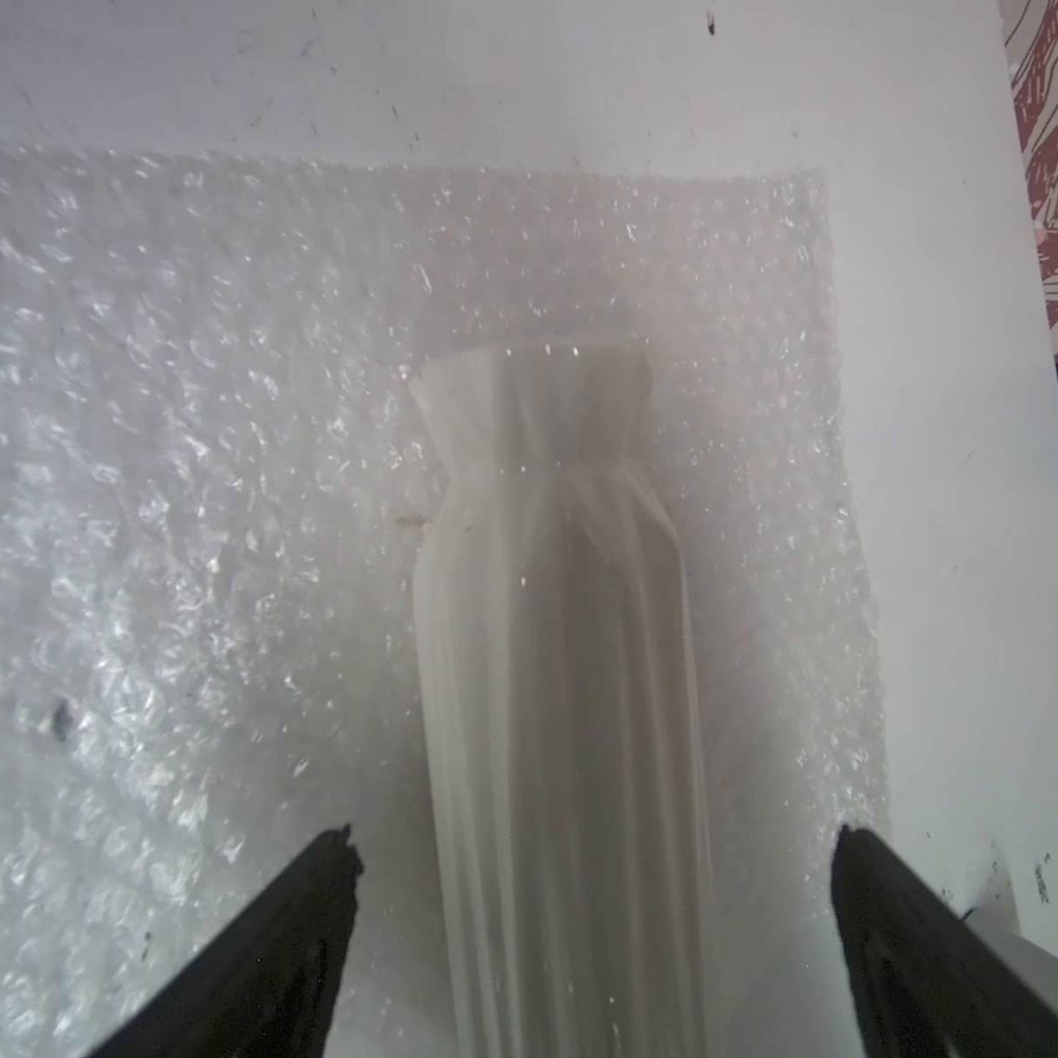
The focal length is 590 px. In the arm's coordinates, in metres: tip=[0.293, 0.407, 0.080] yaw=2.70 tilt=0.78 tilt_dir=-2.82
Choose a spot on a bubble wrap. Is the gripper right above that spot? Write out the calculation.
Bubble wrap: at (100, 479)
Spot straight below the gripper: (447, 748)
Offset right in the image ≈ -0.069 m
Offset up in the image ≈ 0.058 m
Image right, in the arm's axes = (cos(yaw), sin(yaw)) = (cos(2.70), sin(2.70)) = (-0.904, 0.427)
Image up, in the arm's axes = (-sin(yaw), cos(yaw)) = (-0.427, -0.904)
Move = offset right * image right + offset up * image up = -0.069 * (-0.904, 0.427) + 0.058 * (-0.427, -0.904) = (0.038, -0.082) m
Goal = tip + move = (0.293, 0.407) + (0.038, -0.082) = (0.331, 0.325) m
Distance to move = sqrt(0.038^2 + (-0.082)^2) = 0.090 m
Lined up (within 0.02 m)? 0.090 >= 0.02, so no
